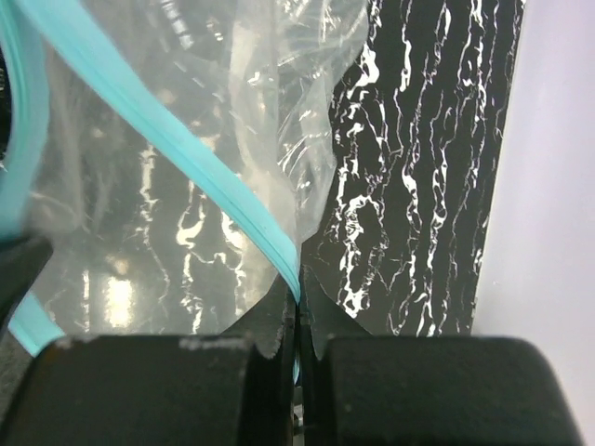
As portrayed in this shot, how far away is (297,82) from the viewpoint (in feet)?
1.031

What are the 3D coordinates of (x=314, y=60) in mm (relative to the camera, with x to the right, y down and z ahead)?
(12, -148, 324)

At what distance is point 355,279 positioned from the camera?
1.368ft

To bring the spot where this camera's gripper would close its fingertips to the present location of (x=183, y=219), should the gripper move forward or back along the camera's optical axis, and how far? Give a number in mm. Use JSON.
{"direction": "forward", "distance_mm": 153}

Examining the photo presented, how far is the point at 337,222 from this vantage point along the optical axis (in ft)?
1.269

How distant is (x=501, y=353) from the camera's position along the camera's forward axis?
33 mm

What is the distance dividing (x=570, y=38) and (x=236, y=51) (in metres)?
0.480

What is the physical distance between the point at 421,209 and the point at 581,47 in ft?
1.027

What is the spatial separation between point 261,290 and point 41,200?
19.4 cm

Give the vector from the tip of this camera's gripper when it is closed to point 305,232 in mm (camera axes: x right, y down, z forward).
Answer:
(6, -14, 213)

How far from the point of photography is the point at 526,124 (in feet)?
1.756

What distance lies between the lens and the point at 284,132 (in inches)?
12.39

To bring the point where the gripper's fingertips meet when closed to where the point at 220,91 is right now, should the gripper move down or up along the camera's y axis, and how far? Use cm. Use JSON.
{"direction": "up", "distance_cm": 12.4}

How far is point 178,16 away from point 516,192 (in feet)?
1.713

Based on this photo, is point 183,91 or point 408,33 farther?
point 408,33

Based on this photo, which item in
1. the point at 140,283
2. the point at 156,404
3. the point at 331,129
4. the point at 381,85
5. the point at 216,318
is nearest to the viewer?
the point at 156,404

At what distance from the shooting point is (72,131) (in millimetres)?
249

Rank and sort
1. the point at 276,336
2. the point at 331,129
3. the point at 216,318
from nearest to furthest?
1. the point at 276,336
2. the point at 216,318
3. the point at 331,129

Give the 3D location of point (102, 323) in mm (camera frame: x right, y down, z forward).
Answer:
(-157, 76, 285)

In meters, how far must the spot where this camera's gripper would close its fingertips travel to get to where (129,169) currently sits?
0.189

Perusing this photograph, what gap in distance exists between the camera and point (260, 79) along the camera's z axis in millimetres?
293

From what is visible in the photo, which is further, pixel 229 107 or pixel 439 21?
pixel 439 21

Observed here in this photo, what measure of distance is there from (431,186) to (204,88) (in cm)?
30.2

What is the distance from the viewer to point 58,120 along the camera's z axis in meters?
0.244

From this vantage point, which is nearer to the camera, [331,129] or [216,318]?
[216,318]

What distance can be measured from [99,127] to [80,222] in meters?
0.070

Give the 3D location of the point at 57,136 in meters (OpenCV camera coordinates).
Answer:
(-0.167, -0.062, 0.246)
